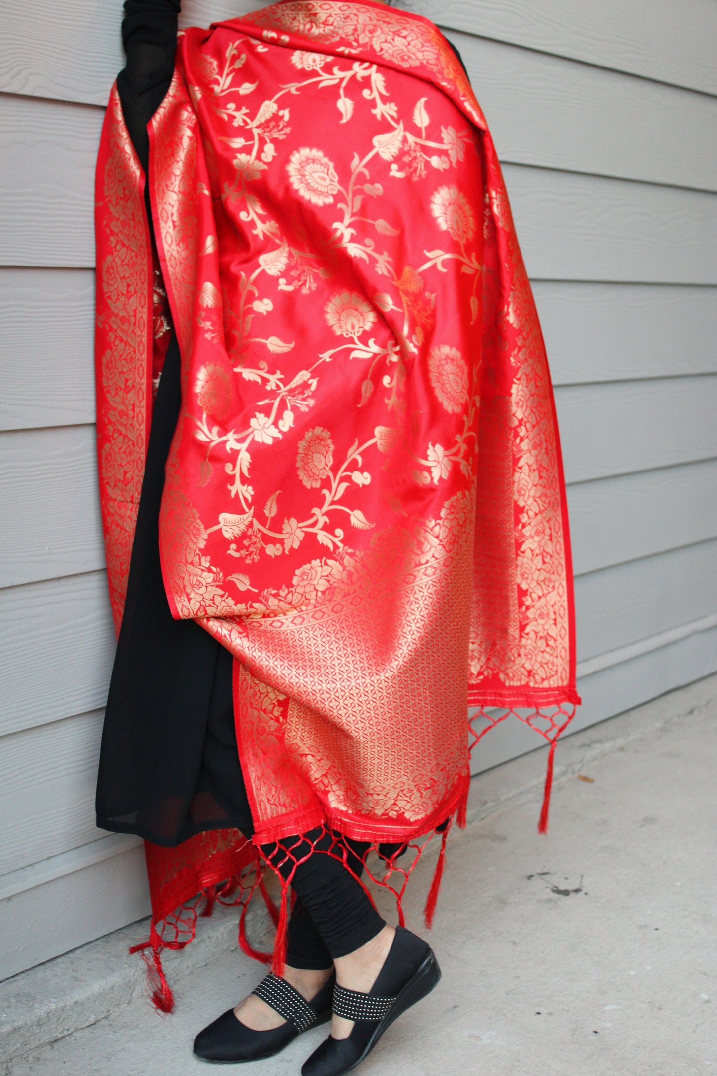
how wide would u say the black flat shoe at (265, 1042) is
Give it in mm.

About 89 mm, judging by the image.

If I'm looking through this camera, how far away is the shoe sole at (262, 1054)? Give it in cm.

About 189.1 cm.

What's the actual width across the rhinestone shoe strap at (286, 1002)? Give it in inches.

Maybe 1.5 in.

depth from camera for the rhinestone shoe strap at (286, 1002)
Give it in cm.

Depth: 191.6 cm.

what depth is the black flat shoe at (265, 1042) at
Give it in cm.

Estimated at 189.3 cm.

